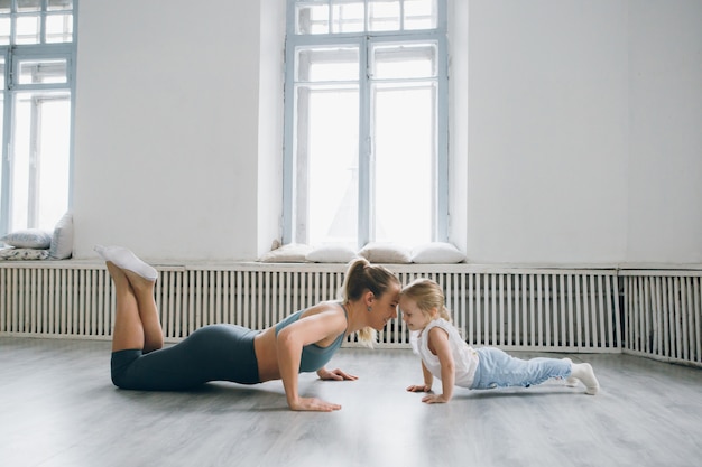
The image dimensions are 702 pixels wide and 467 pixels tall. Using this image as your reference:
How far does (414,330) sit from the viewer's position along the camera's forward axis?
2.52 metres

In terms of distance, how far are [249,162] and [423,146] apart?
1419 millimetres

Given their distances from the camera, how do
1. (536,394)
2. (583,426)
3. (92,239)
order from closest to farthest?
(583,426) < (536,394) < (92,239)

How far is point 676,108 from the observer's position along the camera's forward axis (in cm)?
362

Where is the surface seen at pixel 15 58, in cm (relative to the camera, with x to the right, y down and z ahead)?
(-291, -151, 488)

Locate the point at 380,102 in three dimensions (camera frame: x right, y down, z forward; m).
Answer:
(0.24, -1.08, 4.62)

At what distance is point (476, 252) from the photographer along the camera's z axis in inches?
154

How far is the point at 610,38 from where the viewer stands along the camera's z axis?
3807mm

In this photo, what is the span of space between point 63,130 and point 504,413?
14.5ft

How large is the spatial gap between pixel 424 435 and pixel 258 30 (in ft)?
10.7

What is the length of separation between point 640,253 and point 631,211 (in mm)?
287

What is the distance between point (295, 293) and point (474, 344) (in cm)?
126

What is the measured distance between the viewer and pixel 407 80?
14.8 feet

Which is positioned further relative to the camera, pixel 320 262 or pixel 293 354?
pixel 320 262

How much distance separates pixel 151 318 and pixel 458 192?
2.47 meters

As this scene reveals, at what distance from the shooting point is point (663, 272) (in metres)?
3.38

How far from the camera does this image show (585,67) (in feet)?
12.6

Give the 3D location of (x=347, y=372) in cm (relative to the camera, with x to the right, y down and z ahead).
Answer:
(-2, 76, 307)

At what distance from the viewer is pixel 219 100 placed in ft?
13.8

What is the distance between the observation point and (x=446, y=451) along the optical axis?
1776 millimetres

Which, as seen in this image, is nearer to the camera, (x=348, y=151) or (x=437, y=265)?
(x=437, y=265)

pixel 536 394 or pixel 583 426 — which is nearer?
pixel 583 426

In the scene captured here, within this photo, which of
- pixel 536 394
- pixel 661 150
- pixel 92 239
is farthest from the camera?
pixel 92 239
